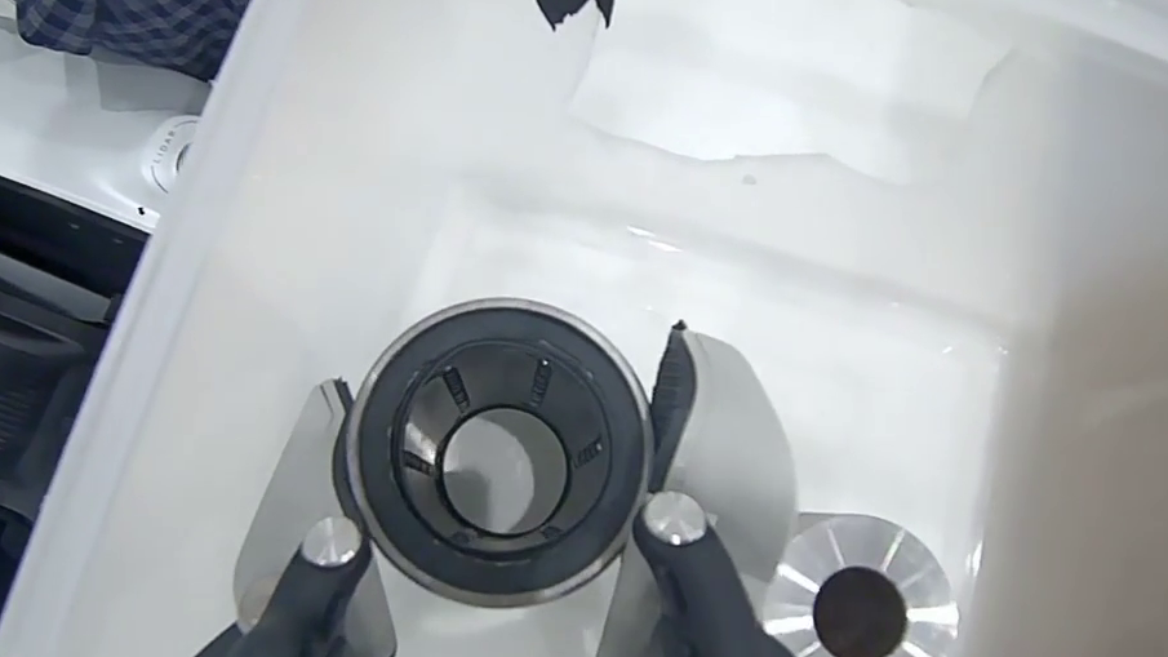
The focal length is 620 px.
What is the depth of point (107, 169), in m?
0.419
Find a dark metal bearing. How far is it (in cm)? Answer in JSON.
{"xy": [519, 368], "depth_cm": 11.3}
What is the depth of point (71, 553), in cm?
7.8
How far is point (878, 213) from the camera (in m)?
0.144
